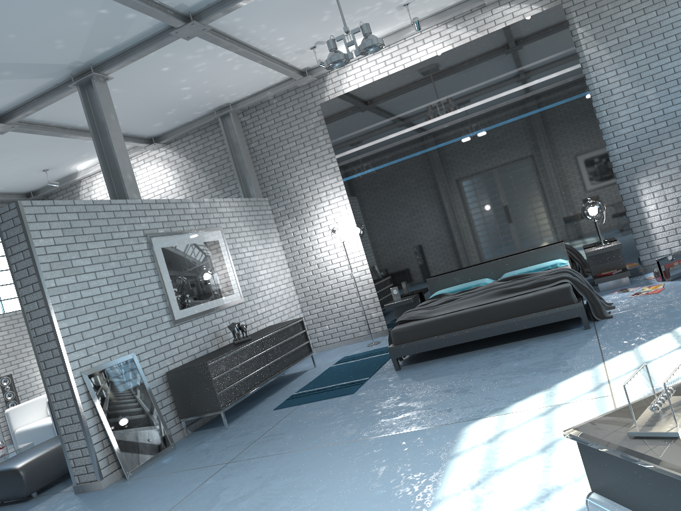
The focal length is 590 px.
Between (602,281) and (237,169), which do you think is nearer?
(602,281)

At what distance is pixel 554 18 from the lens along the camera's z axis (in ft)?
24.0

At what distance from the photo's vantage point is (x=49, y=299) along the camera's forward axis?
4.93m

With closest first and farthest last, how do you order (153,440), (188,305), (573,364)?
(573,364) → (153,440) → (188,305)

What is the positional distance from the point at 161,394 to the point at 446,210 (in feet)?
14.3

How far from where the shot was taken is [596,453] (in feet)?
4.26

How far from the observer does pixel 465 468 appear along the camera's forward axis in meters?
3.13

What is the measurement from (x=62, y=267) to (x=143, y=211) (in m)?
1.35

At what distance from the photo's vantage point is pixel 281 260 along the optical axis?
8.94 metres

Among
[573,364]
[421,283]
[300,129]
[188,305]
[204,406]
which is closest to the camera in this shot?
[573,364]

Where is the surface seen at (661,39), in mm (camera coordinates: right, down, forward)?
(3850, -2589, 7076)

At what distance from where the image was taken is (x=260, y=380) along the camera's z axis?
649 cm

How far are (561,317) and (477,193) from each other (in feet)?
9.30

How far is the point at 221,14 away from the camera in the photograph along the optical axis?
577 cm

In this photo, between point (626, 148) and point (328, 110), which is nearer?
point (626, 148)

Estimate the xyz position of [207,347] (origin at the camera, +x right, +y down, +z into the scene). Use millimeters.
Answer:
(-1513, 1045, 6690)

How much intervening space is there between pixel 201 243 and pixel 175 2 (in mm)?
2741

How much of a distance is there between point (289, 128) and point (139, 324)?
4.18 metres

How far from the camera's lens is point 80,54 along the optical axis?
5.96 meters

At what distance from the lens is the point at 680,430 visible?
1.17 m

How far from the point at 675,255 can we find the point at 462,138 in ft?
9.58

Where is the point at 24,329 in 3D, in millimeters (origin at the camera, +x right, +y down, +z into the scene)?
(-5310, 1234, 9904)

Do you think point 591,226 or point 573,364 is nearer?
point 573,364
